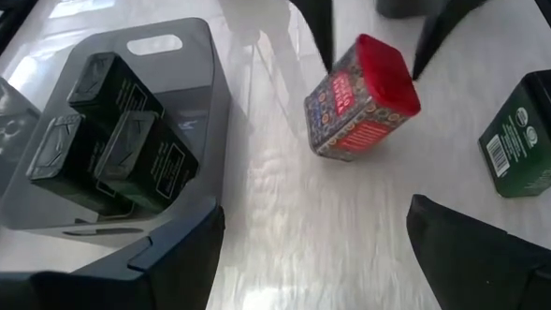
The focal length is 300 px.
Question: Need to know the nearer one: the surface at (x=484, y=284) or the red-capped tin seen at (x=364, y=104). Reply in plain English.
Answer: The surface at (x=484, y=284) is closer.

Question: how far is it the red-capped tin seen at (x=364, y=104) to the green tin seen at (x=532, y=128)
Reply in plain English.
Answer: The distance is about 10.9 cm.

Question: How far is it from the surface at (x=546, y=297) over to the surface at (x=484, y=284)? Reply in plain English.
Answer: I'd say 1.5 cm.

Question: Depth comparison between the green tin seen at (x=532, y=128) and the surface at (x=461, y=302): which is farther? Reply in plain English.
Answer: Looks like the green tin seen at (x=532, y=128).

